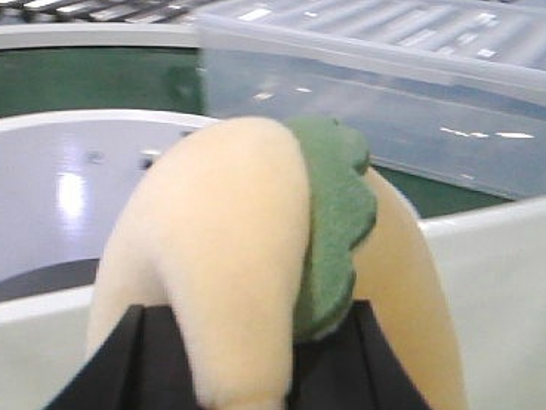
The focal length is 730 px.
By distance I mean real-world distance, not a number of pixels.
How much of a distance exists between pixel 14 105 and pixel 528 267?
96.8 cm

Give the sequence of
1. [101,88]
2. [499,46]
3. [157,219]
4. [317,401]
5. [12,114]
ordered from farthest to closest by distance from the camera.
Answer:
1. [101,88]
2. [12,114]
3. [499,46]
4. [157,219]
5. [317,401]

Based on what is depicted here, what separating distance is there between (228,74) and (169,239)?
99.8cm

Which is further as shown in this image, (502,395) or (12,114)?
(12,114)

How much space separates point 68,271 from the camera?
103.2 cm

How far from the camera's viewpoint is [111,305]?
0.135 meters

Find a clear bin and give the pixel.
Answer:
(413,70)

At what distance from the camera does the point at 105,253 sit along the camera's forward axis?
0.479ft

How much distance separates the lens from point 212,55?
3.579 feet

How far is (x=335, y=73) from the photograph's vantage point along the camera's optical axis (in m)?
0.990

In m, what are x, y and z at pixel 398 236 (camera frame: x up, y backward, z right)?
(-0.006, -0.154, 0.026)

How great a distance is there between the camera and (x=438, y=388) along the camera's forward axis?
0.528ft

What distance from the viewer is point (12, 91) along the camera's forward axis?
1239mm

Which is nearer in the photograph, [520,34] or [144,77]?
[520,34]

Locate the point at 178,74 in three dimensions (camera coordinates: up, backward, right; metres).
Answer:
(0.248, -1.371, -0.181)

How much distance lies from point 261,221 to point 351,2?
1149 millimetres

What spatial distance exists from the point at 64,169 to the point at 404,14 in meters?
0.575

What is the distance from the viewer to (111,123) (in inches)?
40.71
